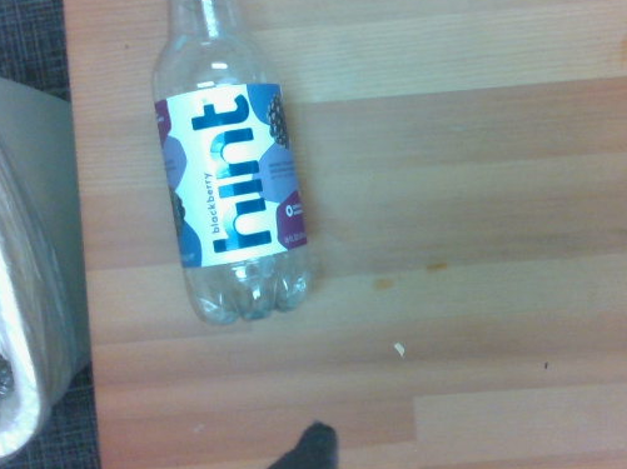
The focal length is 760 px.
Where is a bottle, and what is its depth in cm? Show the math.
Location: (225, 140)
Opposite edges: (159, 136), (282, 114)
Size in pixels = √((282 - 159)² + (136 - 114)²) = 125 px
Real size ≈ 6.2 cm
Distance from the camera = focal length · real size / size in pixels = 760 · 6.2 / 125 = 37.7 cm
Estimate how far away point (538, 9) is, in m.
0.423
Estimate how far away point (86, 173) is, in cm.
43.0
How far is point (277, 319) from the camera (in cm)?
42.6
